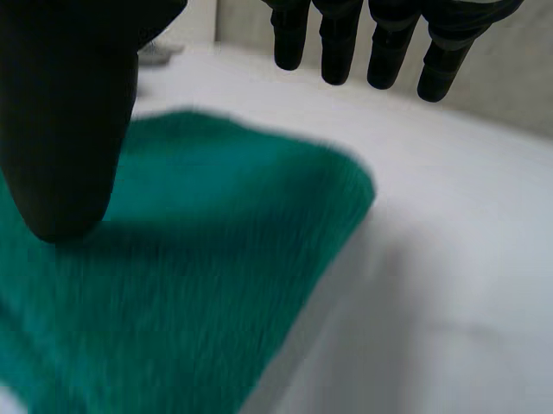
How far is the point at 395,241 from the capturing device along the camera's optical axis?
0.777 ft

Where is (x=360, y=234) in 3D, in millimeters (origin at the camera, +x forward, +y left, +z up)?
(235, -60, -21)

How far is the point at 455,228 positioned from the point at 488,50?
43.6 cm

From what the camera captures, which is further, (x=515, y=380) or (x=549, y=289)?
(x=549, y=289)

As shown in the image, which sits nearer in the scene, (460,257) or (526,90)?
(460,257)

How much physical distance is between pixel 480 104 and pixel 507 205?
1.119 ft

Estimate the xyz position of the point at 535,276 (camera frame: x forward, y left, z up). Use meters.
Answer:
(0.230, -0.178, -0.049)

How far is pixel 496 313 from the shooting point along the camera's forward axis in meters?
0.196

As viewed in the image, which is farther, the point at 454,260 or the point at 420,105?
the point at 420,105

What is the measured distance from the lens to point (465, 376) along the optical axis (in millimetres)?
158

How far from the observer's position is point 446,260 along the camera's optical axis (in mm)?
232

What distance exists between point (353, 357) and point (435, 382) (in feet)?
0.125

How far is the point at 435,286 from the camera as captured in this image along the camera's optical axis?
0.207 metres

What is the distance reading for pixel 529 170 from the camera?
414 millimetres

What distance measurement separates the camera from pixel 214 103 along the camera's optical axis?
0.457 metres

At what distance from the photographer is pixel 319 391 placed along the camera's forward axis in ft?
0.466

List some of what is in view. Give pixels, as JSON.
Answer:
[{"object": "green cloth", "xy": [190, 276]}]

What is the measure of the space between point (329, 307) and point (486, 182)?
0.277 m
